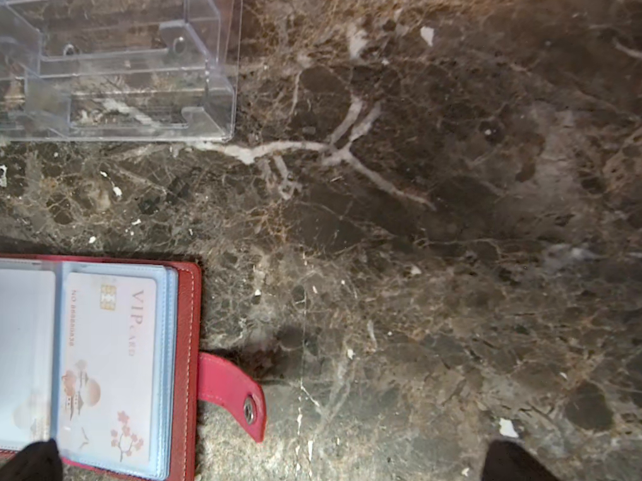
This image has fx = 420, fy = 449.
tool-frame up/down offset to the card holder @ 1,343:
3 inches down
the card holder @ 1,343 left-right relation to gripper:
left
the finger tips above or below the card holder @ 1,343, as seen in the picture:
below
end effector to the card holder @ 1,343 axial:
5 inches
